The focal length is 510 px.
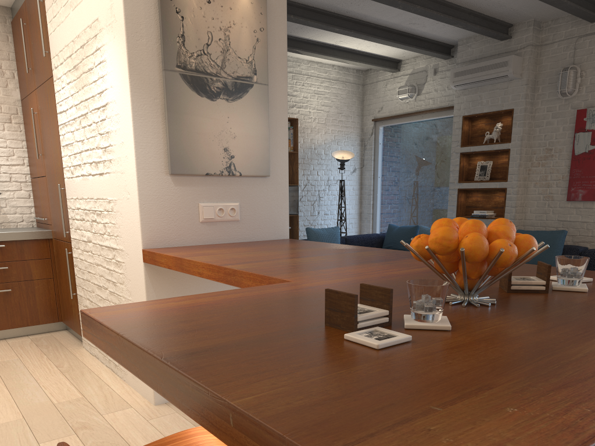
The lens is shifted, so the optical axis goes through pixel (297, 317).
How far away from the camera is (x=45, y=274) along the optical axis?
4444mm

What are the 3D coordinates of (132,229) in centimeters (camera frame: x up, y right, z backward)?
(49, -92, -282)

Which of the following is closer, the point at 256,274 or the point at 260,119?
the point at 256,274

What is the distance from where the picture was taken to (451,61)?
257 inches

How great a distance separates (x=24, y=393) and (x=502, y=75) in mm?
5693

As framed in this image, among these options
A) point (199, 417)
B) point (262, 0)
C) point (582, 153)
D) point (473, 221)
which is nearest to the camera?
point (199, 417)

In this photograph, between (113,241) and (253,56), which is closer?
(253,56)

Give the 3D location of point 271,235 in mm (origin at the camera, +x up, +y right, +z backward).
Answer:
(527, -166, -3256)

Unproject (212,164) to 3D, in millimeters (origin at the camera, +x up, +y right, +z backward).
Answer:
(876, -483, -2893)

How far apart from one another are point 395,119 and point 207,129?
17.5 ft

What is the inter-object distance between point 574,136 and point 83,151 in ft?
16.3

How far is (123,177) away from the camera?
9.25ft

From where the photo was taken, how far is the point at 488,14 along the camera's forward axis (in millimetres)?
5346

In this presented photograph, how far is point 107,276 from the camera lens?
130 inches

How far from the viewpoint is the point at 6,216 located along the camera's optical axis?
15.4 ft

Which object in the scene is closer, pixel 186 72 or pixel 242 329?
pixel 242 329

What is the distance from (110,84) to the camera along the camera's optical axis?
109 inches

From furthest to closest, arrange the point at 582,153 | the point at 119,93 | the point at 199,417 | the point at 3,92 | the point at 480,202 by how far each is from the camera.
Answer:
the point at 480,202, the point at 582,153, the point at 3,92, the point at 119,93, the point at 199,417

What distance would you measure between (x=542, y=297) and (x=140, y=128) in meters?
2.15

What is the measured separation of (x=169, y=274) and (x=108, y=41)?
1.27m

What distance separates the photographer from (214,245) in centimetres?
290

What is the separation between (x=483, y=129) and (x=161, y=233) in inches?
198

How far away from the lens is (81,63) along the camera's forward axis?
3.10 metres
